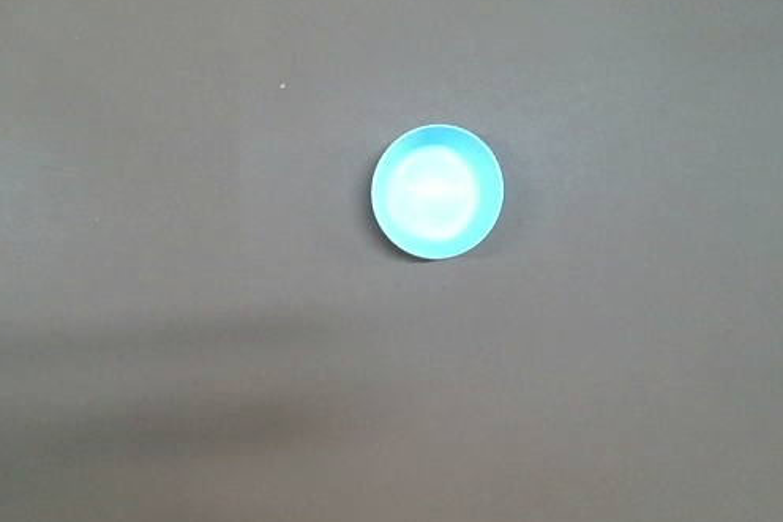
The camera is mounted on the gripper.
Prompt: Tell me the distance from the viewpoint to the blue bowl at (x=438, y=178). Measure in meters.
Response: It's roughly 0.588 m from the lens.

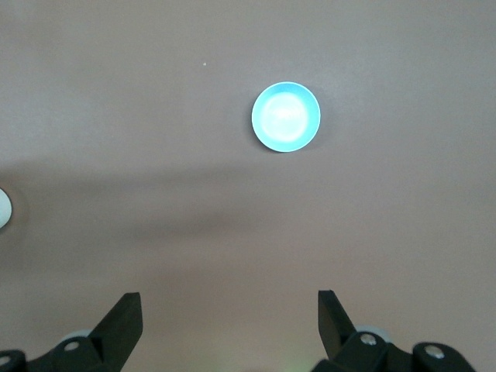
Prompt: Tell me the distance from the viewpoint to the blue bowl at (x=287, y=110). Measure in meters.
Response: It's roughly 0.557 m from the lens.

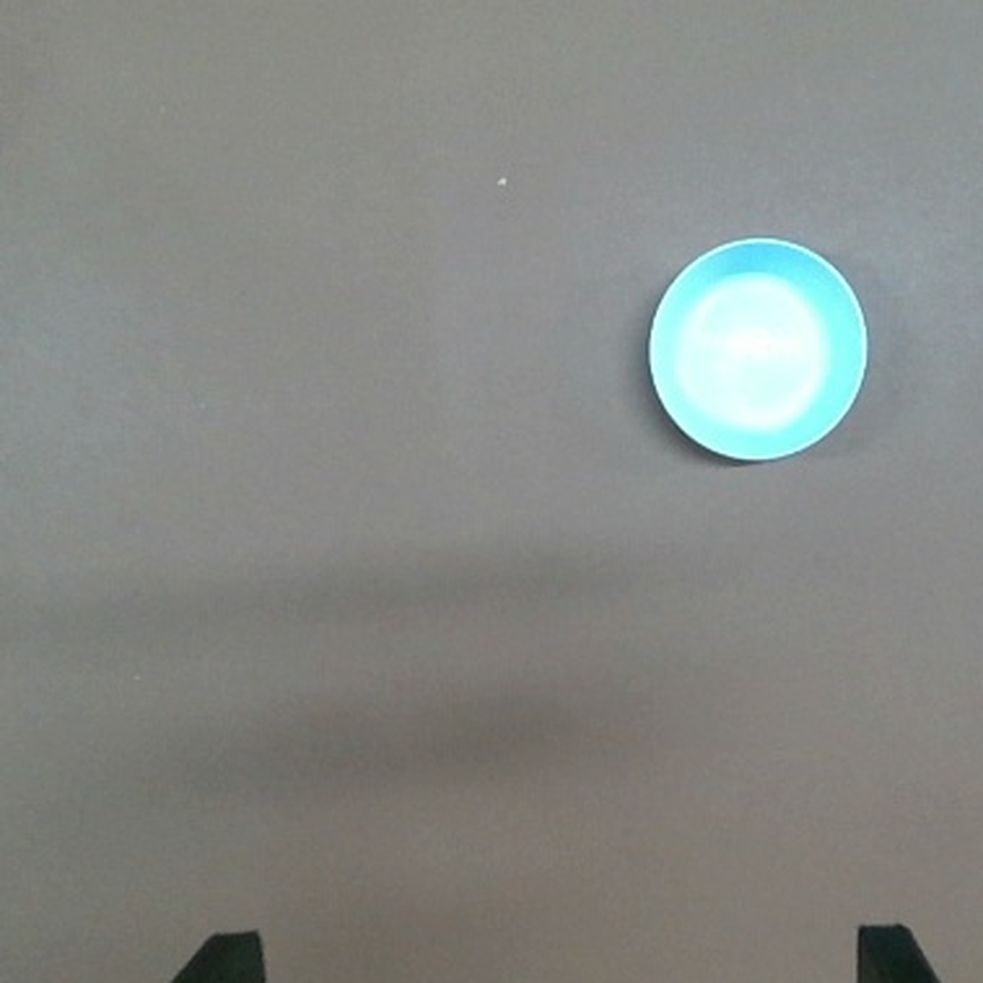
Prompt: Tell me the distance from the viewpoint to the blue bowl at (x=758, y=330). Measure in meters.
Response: It's roughly 0.589 m from the lens.

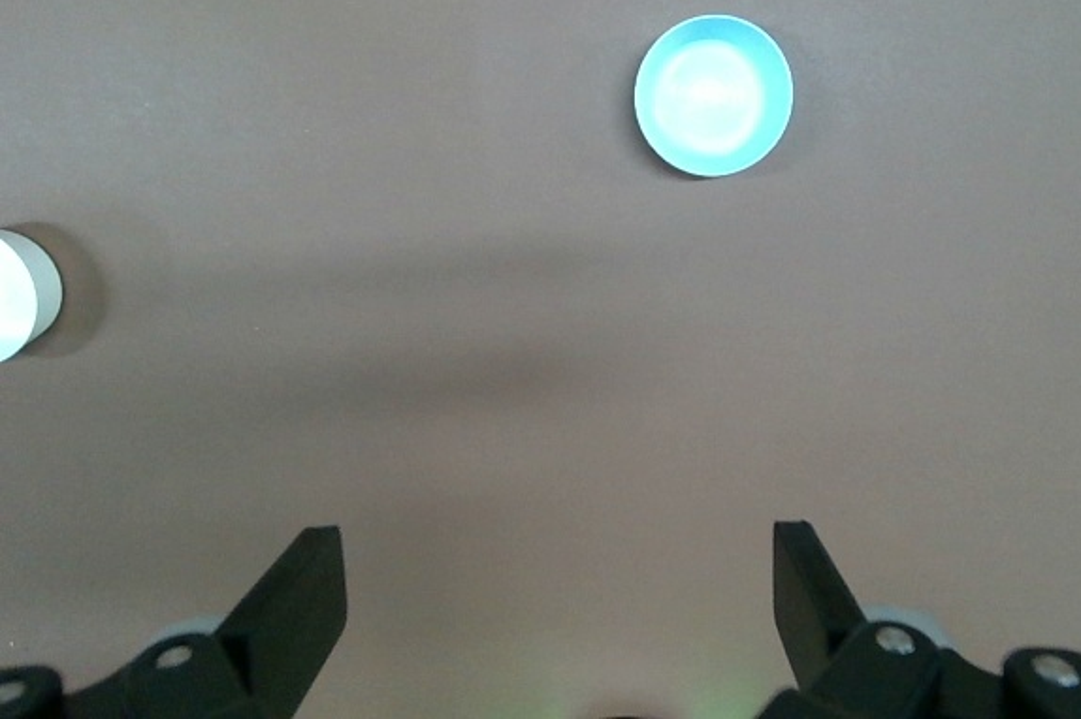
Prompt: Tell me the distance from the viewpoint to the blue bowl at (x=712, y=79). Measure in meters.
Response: It's roughly 0.586 m from the lens.

